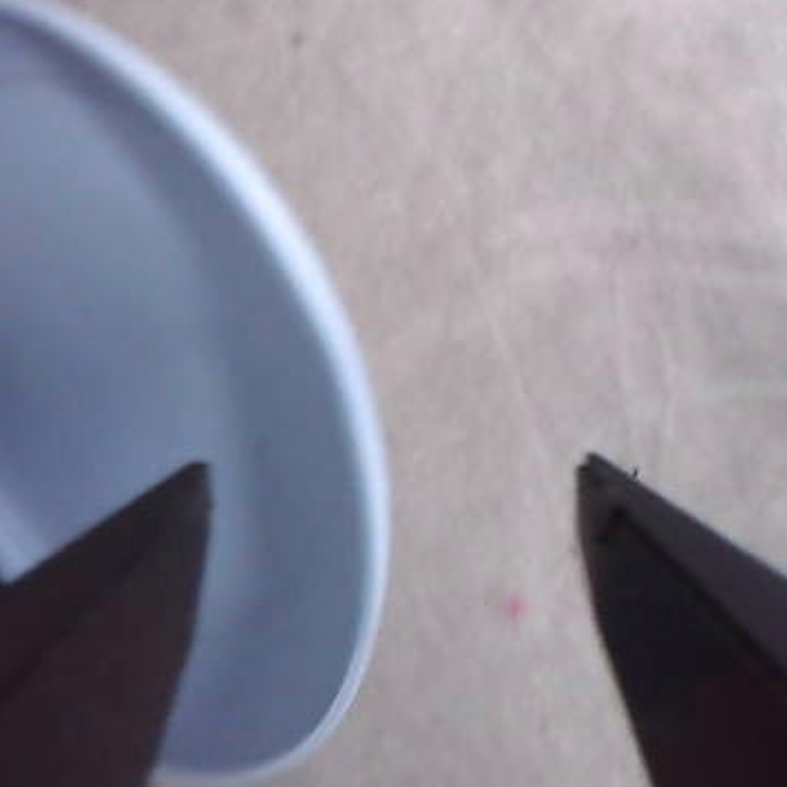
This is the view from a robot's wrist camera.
Is the gripper to the left of the plate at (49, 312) in the image? Answer in JSON.
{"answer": false}
gripper pushed 30 cm where it points... still short of the plate? Answer in JSON.
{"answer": false}
